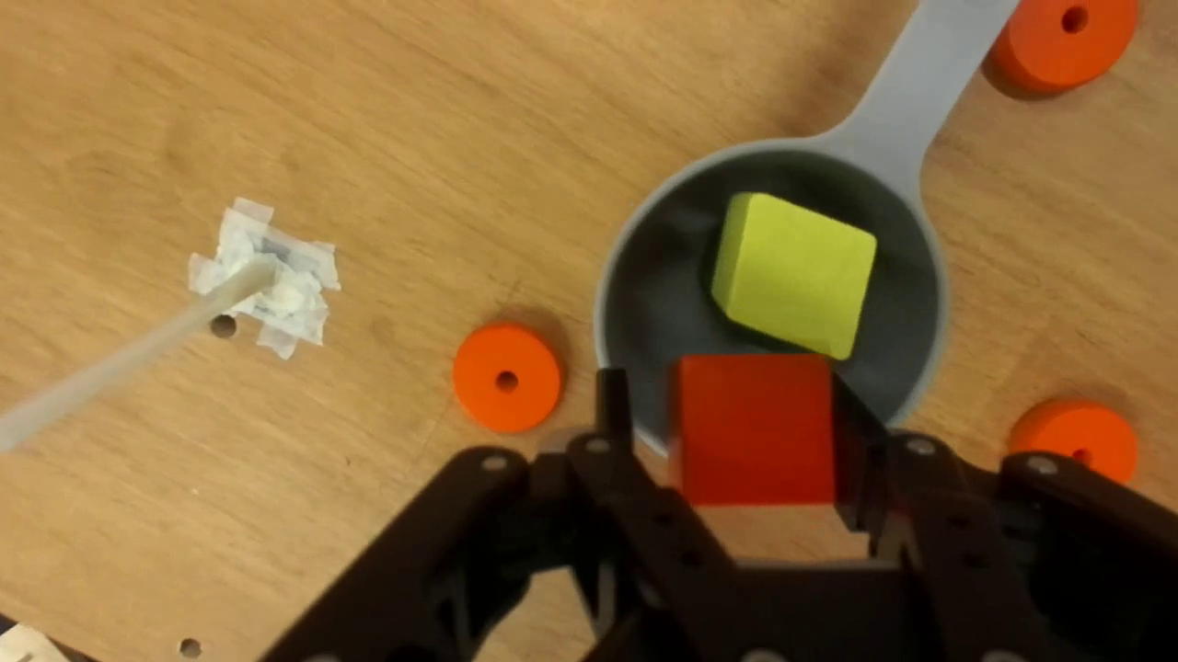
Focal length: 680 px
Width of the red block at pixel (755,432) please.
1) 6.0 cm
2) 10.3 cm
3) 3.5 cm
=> 3)
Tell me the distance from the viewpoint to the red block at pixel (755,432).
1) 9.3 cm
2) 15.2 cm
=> 2)
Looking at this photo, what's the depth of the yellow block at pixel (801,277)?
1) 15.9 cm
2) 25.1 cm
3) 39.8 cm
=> 1)
